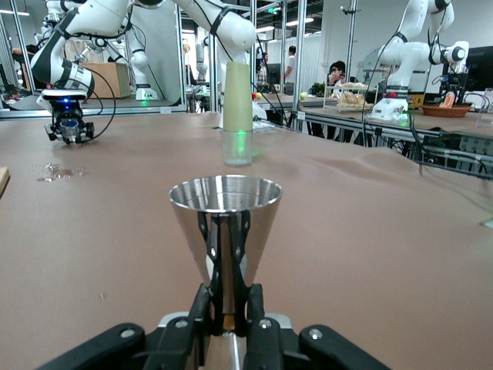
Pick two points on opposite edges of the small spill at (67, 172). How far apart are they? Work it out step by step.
Physical size: about 9.2 cm
Opposite edges: (44, 172), (85, 172)
Size in pixels = 85 - 44 = 41 px
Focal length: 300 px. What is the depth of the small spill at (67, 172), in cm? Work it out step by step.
Depth = focal length * physical size / size in pixels = 300 * 9.2 / 41 = 67.3 cm
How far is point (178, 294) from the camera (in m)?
0.290
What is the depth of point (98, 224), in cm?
42.7
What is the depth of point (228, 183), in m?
0.161
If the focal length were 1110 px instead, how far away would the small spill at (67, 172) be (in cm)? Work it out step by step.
Depth = focal length * physical size / size in pixels = 1110 * 9.2 / 41 = 249.1 cm
